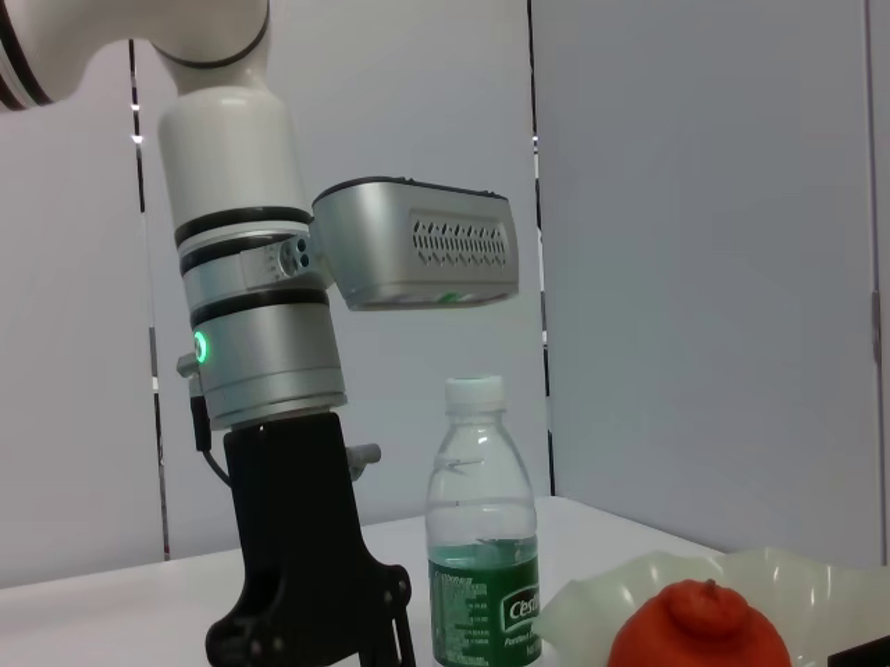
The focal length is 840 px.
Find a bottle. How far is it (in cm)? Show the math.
Location: (480, 500)
Opposite edges: (426, 524), (535, 520)
Size in the image = √((535 - 426)² + (524 - 520)²) = 109 px
True size ≈ 5.9 cm
Depth = focal length × true size / size in the image = 840 × 5.9 / 109 = 45.5 cm
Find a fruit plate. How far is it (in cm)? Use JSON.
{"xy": [826, 610], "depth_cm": 47.6}
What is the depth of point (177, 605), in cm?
64.4
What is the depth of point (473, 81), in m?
0.902
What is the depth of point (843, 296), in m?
0.591
